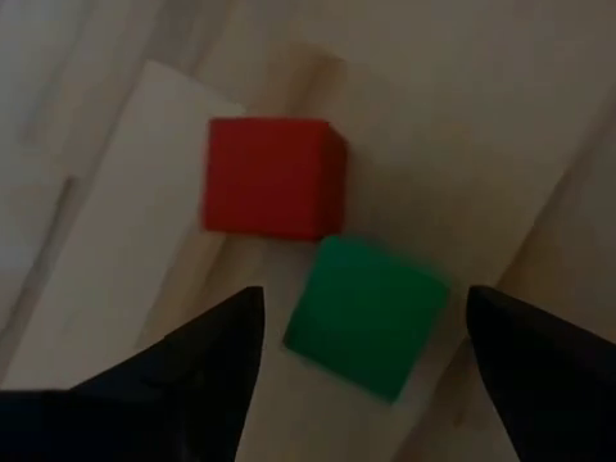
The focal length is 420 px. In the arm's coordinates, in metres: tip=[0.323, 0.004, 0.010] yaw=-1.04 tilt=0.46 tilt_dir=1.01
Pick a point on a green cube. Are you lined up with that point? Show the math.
Green cube: at (366, 315)
Spot straight below the gripper: (370, 307)
Offset right in the picture ≈ 0.001 m
Offset up in the picture ≈ -0.001 m
Picture right, in the arm's axes = (cos(yaw), sin(yaw)) = (cos(-1.04), sin(-1.04)) = (0.506, -0.862)
Picture up, in the arm's axes = (-sin(yaw), cos(yaw)) = (0.862, 0.506)
Move = offset right × picture right + offset up × picture up = 0.001 × (0.506, -0.862) + (-0.001) × (0.862, 0.506) = (0.000, -0.001) m
New position = tip + move = (0.323, 0.004) + (0.000, -0.001) = (0.323, 0.003) m
Length of the move = √(0.000² + (-0.001)²) = 0.001 m
Lined up (within 0.02 m)? 0.001 < 0.02, so yes
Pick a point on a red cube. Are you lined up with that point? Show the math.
Red cube: at (272, 177)
Spot straight below the gripper: (370, 307)
Offset right in the picture ≈ -0.022 m
Offset up in the picture ≈ 0.032 m
Picture right, in the arm's axes = (cos(yaw), sin(yaw)) = (cos(-1.04), sin(-1.04)) = (0.506, -0.862)
Picture up, in the arm's axes = (-sin(yaw), cos(yaw)) = (0.862, 0.506)
Move = offset right × picture right + offset up × picture up = -0.022 × (0.506, -0.862) + 0.032 × (0.862, 0.506) = (0.016, 0.035) m
New position = tip + move = (0.323, 0.004) + (0.016, 0.035) = (0.339, 0.039) m
Length of the move = √(0.016² + 0.035²) = 0.038 m
Lined up (within 0.02 m)? 0.038 ≥ 0.02, so no
